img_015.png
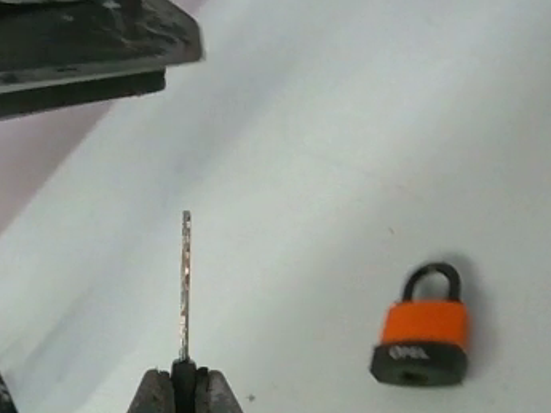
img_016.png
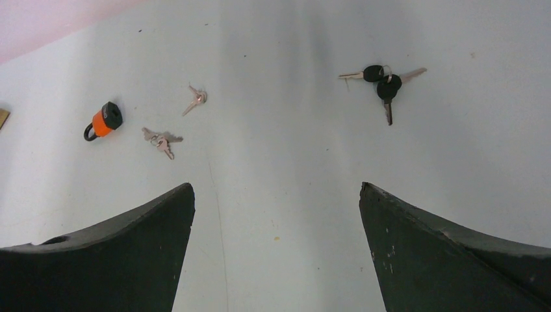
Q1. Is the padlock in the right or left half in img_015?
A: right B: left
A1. A

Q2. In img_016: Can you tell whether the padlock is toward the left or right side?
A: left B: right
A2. A

